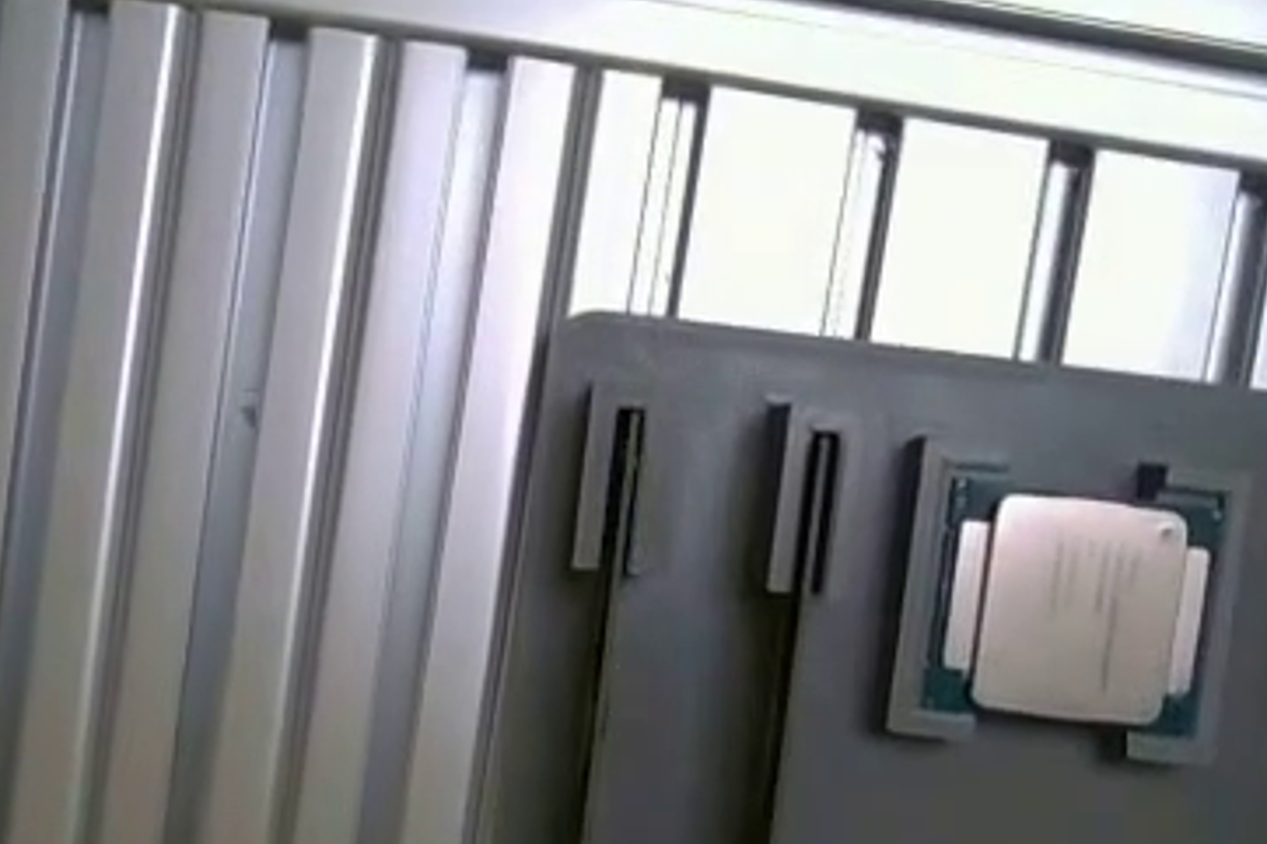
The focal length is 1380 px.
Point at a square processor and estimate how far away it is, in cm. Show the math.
Location: (1079, 611)
Opposite edges: (955, 591), (1194, 626)
Size in the image = √((1194 - 955)² + (626 - 591)²) = 242 px
Real size ≈ 4.7 cm
Depth = focal length · real size / size in the image = 1380 · 4.7 / 242 = 26.8 cm
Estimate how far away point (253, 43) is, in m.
0.277
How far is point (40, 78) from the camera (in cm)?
27.7
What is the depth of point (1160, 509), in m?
0.264
